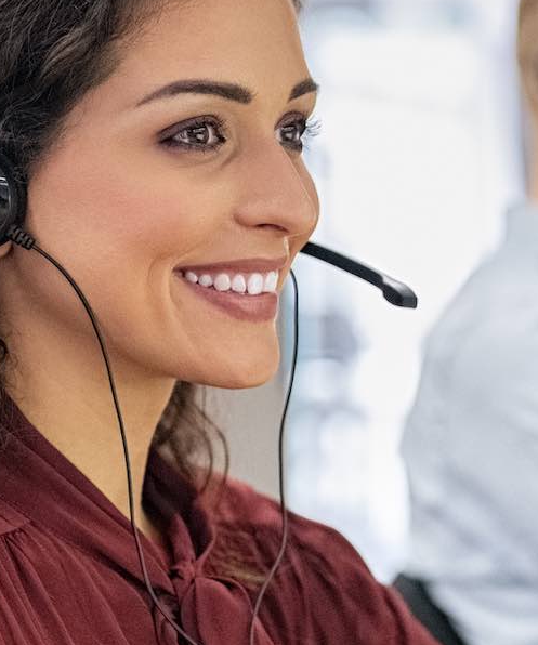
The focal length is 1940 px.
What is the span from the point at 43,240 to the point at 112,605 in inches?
8.7

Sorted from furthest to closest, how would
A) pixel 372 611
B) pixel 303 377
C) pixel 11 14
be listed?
pixel 303 377 → pixel 372 611 → pixel 11 14

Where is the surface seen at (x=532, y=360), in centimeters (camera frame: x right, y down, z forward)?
(32, 5, 239)

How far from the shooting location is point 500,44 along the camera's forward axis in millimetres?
3928

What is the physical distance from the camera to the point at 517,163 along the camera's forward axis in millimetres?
3913

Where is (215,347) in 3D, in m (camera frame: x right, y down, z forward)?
(-0.03, 0.02, 1.18)

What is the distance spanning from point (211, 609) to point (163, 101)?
1.02 feet

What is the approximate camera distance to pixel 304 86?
1240 millimetres

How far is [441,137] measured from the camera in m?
3.86

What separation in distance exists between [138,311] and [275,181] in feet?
0.40

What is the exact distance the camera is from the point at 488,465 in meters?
2.35

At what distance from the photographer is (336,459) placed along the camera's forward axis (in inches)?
151

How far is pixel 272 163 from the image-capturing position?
120 cm

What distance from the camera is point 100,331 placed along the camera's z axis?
45.6 inches

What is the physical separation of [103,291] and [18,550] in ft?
0.54

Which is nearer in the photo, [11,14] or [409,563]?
[11,14]

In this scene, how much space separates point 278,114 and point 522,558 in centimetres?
124

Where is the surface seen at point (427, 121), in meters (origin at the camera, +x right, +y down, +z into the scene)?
(0.31, -0.39, 3.85)

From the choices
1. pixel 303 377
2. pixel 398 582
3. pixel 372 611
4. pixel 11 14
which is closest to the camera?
pixel 11 14

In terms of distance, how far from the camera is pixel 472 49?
3.92m

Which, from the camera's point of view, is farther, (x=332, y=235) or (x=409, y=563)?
(x=332, y=235)

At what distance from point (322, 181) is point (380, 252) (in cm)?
18

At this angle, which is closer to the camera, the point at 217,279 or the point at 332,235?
the point at 217,279
